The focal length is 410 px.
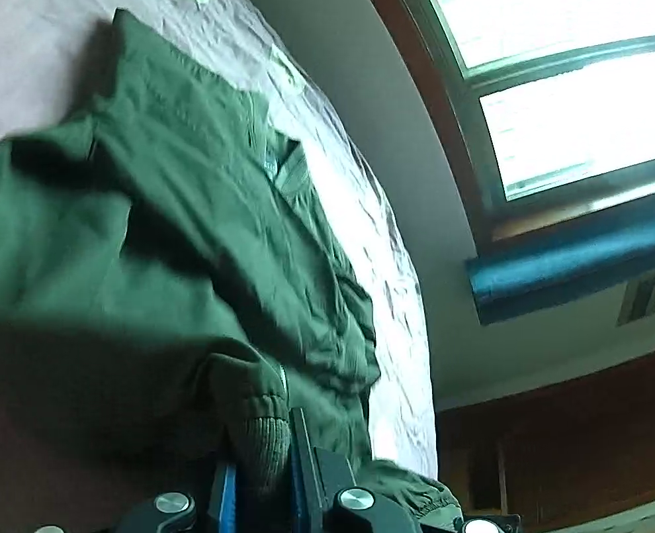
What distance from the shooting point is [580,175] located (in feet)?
4.03

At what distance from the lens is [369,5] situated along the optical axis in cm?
77.3

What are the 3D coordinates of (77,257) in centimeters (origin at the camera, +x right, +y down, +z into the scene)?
(-11.5, -0.7, 16.2)

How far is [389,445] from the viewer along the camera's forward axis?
0.60 meters

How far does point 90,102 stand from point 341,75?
79.1 cm

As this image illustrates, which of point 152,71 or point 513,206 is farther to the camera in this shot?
point 513,206

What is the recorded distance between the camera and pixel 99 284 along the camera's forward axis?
0.17 m

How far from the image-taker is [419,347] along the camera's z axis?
3.233 ft

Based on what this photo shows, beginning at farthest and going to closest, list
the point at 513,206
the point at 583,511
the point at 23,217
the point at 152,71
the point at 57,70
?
the point at 583,511 > the point at 513,206 > the point at 152,71 > the point at 57,70 > the point at 23,217

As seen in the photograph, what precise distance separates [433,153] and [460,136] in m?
0.09

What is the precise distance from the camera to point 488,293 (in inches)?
53.20

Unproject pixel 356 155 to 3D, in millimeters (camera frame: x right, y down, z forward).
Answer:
(70, -250, 895)

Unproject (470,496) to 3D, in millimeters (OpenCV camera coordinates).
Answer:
(787, 1142, 1760)

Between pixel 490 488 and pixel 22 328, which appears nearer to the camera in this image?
pixel 22 328

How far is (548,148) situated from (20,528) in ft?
4.97

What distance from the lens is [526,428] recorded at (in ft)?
6.62

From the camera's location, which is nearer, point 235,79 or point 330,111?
point 235,79

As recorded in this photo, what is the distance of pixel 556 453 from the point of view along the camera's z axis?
1826mm

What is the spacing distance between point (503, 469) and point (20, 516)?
7.156ft

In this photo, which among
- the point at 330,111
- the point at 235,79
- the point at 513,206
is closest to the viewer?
the point at 235,79

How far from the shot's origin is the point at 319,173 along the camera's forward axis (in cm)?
67.2

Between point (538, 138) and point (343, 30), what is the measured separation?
0.76 meters

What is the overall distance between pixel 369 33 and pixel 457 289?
3.415ft
